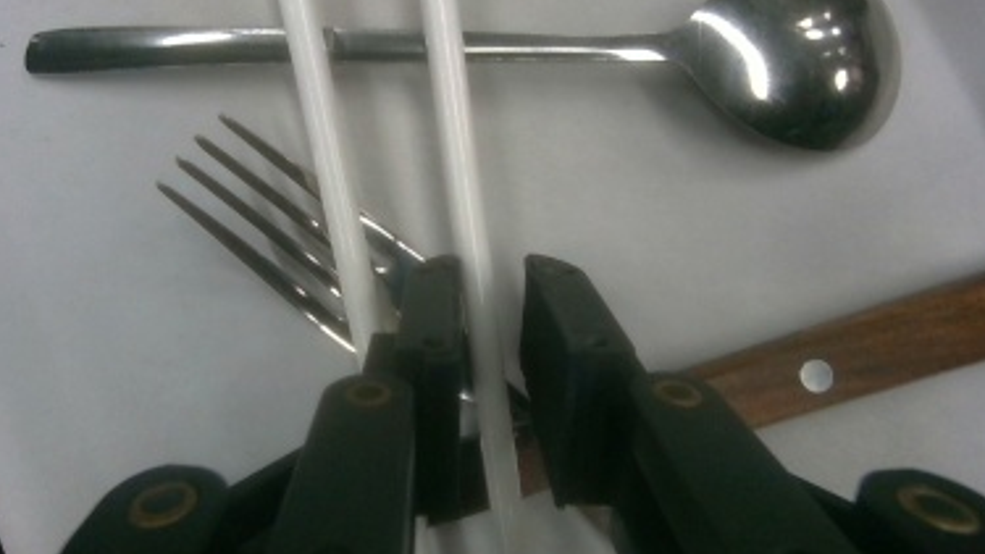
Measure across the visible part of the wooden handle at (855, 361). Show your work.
True size ≈ 1.4 cm
Edges: (842, 318), (865, 394)
Size in the image = √((865 - 842)² + (394 - 318)²) = 79 px
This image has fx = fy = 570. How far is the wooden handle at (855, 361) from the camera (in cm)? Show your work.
Distance = focal length · true size / size in the image = 570 · 1.4 / 79 = 10.1 cm
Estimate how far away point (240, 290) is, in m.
0.118
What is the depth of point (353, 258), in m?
0.115
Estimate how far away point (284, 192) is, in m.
0.118
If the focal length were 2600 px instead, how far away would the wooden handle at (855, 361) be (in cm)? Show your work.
Distance = focal length · true size / size in the image = 2600 · 1.4 / 79 = 46.1 cm
